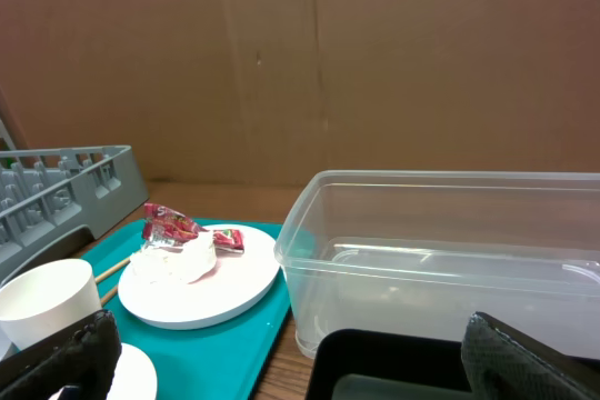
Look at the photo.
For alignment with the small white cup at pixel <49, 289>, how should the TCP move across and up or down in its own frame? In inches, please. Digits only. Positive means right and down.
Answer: -8.4, 5.2
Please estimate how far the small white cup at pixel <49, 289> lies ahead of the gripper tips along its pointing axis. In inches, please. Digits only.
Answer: 7.1
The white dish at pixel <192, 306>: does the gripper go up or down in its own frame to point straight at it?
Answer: down
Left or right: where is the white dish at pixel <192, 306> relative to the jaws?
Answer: left
